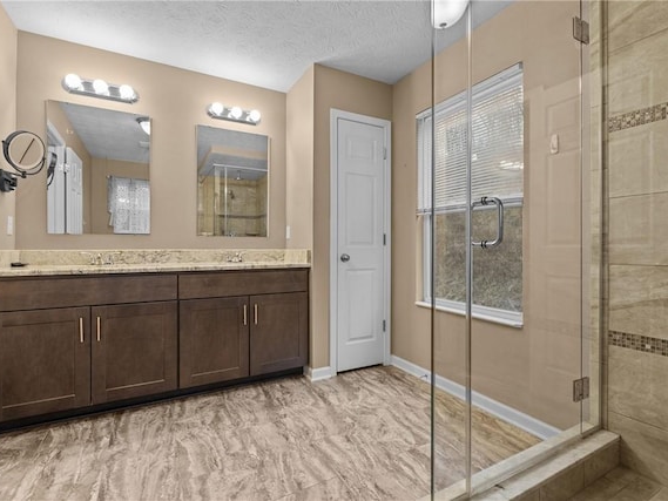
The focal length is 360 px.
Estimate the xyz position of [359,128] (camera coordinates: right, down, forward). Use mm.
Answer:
(217, -1019, 2991)

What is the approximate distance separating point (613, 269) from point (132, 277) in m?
2.56

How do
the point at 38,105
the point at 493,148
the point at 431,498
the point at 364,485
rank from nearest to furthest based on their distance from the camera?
the point at 431,498 < the point at 364,485 < the point at 493,148 < the point at 38,105

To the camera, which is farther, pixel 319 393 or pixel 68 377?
pixel 319 393

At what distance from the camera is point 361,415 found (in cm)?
212

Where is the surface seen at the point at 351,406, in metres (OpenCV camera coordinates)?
(0.11, 0.98, 2.26)

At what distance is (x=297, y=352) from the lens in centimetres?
276

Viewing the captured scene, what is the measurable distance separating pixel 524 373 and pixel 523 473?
20.3 inches

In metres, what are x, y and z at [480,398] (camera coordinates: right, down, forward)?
(0.61, 0.62, 1.49)

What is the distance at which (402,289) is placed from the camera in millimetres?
2984

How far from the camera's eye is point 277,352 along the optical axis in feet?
8.81

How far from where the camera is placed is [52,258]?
8.09 ft

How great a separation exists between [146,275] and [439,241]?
1.85 meters

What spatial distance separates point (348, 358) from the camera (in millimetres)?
2916

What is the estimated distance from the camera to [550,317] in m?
1.70

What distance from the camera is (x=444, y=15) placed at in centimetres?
136

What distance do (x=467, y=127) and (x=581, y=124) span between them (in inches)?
24.0

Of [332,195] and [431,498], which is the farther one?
[332,195]

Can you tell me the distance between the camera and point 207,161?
9.79ft

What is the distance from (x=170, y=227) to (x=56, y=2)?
4.90 ft

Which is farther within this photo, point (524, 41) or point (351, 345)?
point (351, 345)

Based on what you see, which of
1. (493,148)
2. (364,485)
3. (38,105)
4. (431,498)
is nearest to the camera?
(431,498)

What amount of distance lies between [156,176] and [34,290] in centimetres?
116
